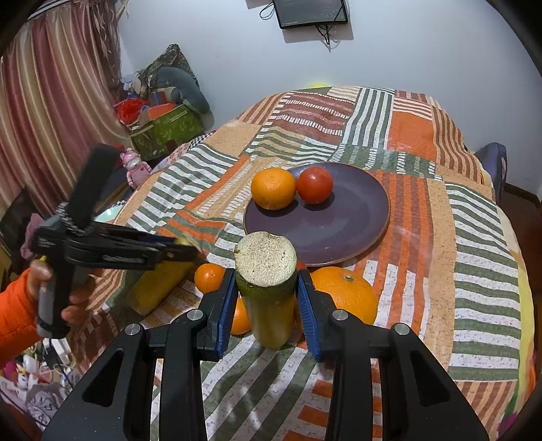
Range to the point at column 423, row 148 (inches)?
13 in

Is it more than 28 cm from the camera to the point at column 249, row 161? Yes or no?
yes

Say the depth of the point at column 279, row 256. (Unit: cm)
11 cm

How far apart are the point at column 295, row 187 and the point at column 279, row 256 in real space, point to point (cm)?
19 cm

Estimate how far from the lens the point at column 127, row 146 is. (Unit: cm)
136 cm

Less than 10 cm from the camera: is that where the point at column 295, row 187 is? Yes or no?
no

